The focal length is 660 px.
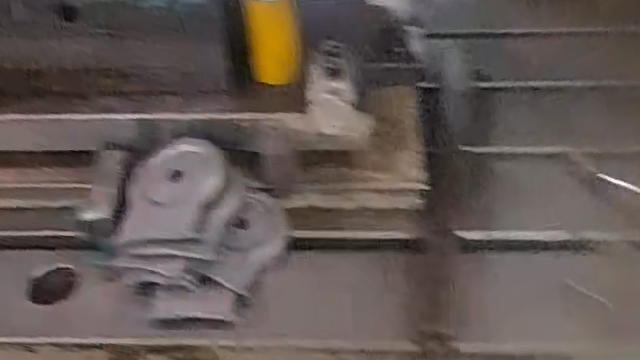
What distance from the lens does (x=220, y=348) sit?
0.619m

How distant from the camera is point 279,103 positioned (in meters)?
0.677

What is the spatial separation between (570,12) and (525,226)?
0.493 meters

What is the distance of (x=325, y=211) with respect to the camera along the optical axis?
0.715 metres

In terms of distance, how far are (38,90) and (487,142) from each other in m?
0.504

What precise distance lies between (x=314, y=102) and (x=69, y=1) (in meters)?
0.246

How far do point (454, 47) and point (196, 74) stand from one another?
437 millimetres

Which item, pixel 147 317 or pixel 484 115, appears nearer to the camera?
pixel 147 317

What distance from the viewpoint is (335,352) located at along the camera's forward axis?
617 mm

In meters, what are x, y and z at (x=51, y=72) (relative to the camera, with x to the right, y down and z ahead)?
(-0.270, -0.109, 0.666)

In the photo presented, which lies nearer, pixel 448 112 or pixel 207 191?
pixel 207 191

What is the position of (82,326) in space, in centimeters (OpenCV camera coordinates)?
(-22.4, 13.8, 62.4)

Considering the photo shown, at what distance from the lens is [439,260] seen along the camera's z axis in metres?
0.675

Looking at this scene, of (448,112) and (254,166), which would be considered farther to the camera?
(448,112)

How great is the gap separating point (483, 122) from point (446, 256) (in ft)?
0.706

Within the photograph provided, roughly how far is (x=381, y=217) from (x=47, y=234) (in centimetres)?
35.5

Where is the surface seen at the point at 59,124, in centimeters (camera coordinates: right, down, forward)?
(-26.2, -5.6, 66.7)

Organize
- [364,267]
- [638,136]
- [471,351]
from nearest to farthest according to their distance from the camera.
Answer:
[471,351]
[364,267]
[638,136]

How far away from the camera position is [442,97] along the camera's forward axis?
0.853m

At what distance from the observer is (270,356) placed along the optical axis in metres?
0.622

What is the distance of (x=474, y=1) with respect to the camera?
1033mm

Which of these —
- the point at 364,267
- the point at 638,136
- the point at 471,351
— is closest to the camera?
the point at 471,351

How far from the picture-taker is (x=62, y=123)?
0.665 metres
